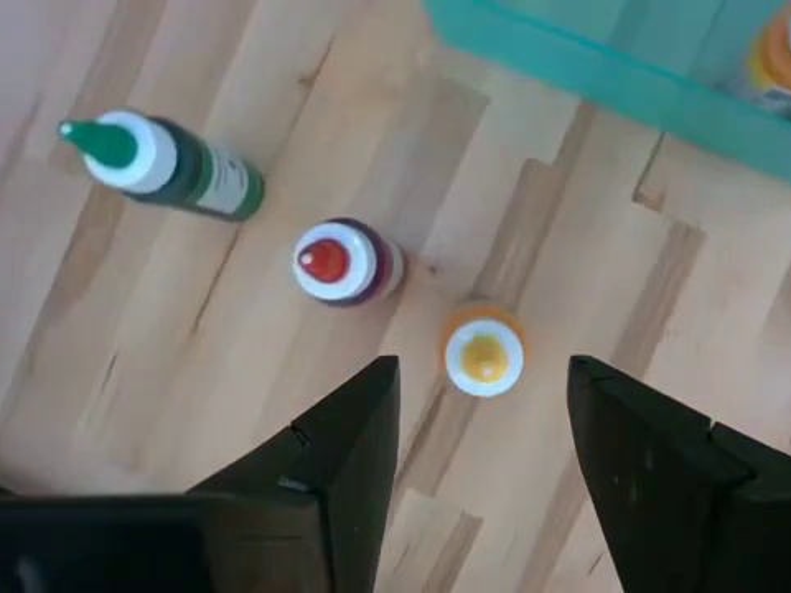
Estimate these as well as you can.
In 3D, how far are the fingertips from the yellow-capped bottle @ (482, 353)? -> About 7.1 cm
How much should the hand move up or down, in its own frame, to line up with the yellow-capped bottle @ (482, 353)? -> 2.6 cm down
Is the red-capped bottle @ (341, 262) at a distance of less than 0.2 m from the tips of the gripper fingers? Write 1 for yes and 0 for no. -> 1
